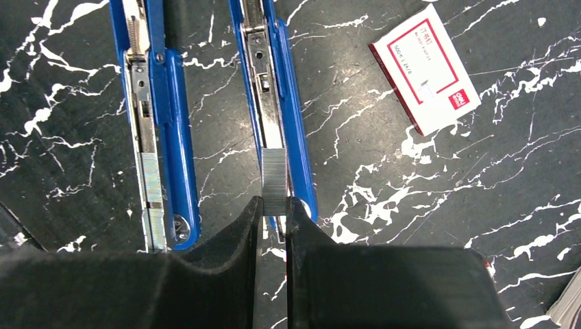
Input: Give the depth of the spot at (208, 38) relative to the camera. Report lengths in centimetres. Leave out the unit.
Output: 19.6
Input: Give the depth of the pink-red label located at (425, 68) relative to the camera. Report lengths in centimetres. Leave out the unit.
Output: 17.9
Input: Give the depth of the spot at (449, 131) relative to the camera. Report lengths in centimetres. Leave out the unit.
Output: 20.0
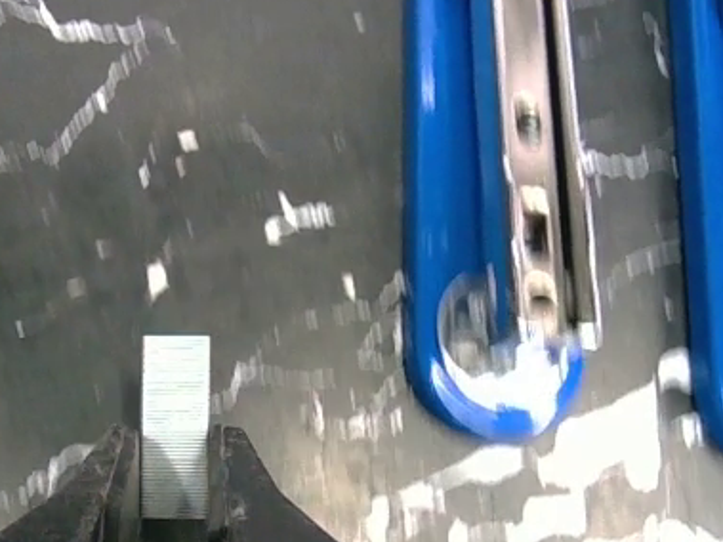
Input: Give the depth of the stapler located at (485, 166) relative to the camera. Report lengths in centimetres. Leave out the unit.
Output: 17.8
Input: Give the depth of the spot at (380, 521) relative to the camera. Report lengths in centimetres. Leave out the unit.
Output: 17.2
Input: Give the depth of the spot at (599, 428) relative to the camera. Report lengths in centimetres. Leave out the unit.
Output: 18.8
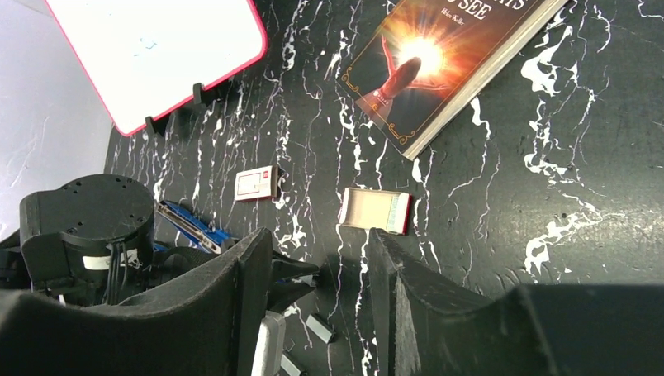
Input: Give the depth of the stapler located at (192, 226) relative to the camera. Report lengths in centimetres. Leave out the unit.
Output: 51.6
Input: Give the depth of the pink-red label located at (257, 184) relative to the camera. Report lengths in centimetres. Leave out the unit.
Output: 46.3
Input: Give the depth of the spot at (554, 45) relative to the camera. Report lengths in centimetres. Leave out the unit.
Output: 29.1
